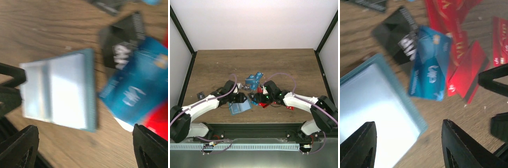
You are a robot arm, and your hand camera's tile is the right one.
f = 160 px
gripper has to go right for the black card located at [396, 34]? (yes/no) No
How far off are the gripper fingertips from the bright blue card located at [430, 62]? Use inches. 4 inches
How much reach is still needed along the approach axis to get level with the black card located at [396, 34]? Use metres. 0.10 metres
